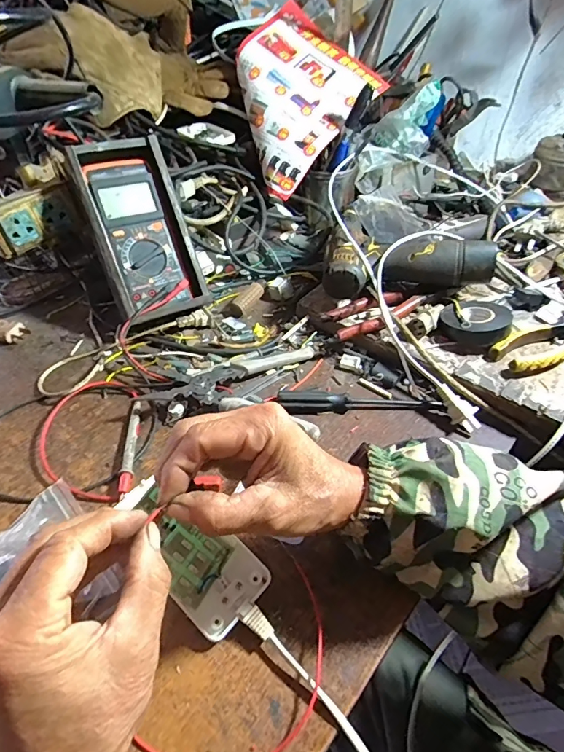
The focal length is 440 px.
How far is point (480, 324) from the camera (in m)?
0.480
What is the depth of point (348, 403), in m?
0.443
